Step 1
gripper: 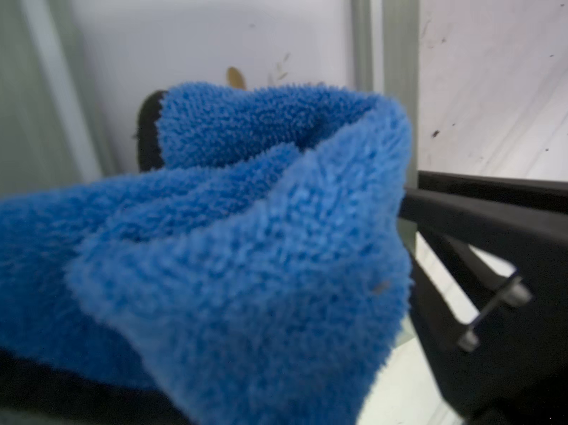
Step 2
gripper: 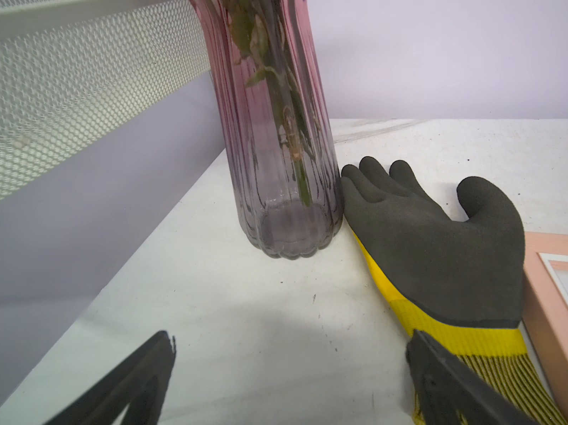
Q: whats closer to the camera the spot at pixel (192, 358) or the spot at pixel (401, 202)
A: the spot at pixel (192, 358)
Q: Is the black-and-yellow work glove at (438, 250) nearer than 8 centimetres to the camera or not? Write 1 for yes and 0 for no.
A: 0
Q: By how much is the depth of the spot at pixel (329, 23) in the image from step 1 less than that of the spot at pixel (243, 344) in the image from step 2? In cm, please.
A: 8.7 centimetres
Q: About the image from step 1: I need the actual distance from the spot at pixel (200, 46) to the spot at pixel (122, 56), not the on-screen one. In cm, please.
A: 2.5 centimetres
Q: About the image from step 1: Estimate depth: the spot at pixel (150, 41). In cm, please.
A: 8.0 centimetres
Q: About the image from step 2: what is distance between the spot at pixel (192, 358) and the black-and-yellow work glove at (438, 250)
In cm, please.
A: 20.2 centimetres
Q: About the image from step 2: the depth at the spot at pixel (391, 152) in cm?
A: 32.4 centimetres
